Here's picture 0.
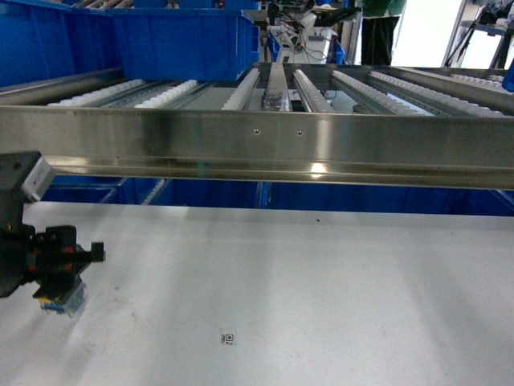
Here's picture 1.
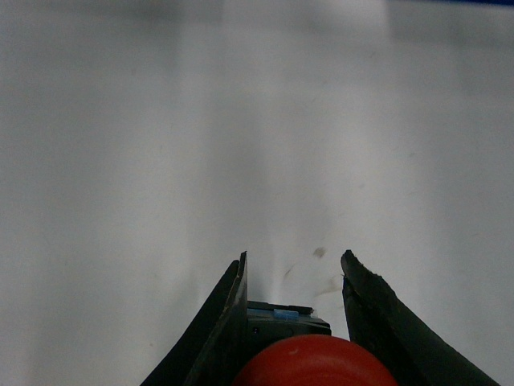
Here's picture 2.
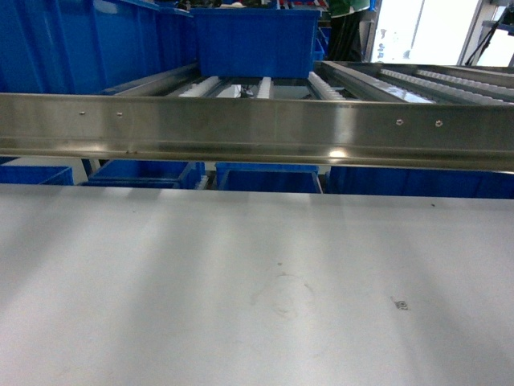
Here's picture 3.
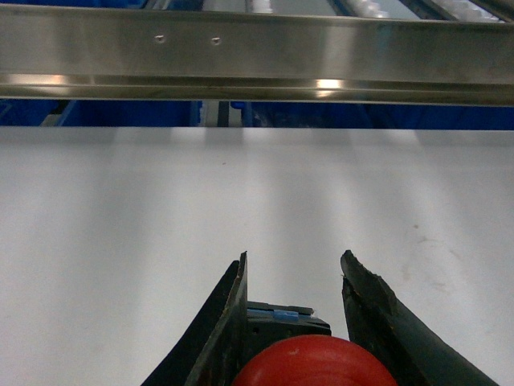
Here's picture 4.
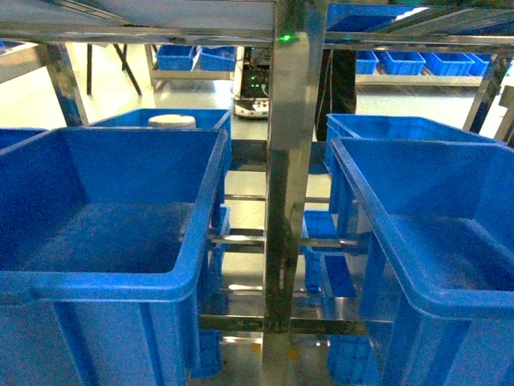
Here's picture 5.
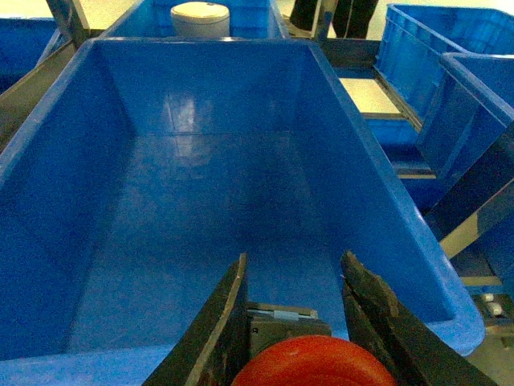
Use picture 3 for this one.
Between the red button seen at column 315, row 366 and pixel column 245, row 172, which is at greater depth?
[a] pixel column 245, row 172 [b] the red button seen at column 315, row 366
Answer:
a
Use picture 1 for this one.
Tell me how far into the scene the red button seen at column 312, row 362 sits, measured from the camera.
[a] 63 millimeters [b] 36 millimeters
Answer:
a
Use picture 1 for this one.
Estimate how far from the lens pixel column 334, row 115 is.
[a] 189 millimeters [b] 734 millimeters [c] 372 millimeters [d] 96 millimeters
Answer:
a
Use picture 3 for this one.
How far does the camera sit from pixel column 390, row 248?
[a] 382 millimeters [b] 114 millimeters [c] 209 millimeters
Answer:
a
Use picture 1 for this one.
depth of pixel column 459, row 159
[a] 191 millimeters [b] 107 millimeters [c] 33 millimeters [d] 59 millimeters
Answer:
a
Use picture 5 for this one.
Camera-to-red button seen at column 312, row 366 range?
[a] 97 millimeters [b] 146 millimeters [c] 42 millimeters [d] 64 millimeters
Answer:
d
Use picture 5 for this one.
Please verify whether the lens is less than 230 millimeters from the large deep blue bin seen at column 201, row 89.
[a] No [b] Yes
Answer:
a
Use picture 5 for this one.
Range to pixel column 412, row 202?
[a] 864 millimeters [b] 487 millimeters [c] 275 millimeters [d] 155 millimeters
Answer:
c
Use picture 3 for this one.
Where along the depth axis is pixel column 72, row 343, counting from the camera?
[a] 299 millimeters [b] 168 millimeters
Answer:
a
